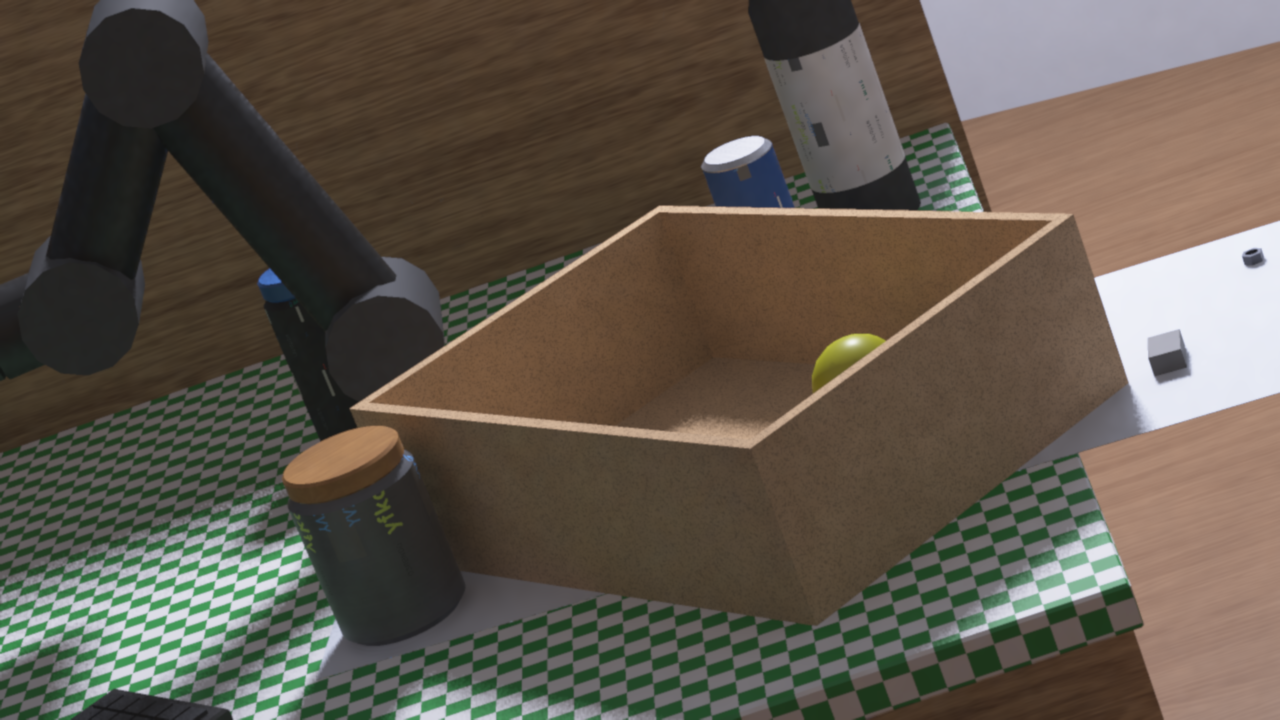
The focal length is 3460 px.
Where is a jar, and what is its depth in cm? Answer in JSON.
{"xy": [373, 536], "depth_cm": 219.8}
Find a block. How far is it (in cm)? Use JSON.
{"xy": [1166, 352], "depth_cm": 218.8}
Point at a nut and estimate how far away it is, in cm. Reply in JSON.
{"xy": [1252, 256], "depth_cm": 230.3}
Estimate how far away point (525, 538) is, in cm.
222.3
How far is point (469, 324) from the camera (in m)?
2.762
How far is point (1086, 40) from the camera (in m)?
4.692
